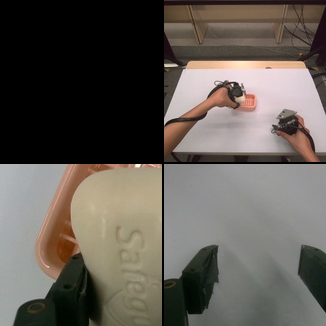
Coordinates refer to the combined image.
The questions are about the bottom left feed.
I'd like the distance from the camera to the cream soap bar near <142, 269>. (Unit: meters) 0.072
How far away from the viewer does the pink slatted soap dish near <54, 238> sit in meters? 0.158
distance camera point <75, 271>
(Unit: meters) 0.085
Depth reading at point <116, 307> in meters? 0.078
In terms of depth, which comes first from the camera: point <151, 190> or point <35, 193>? point <151, 190>
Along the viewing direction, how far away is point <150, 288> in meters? 0.073
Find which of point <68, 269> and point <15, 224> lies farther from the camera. point <15, 224>
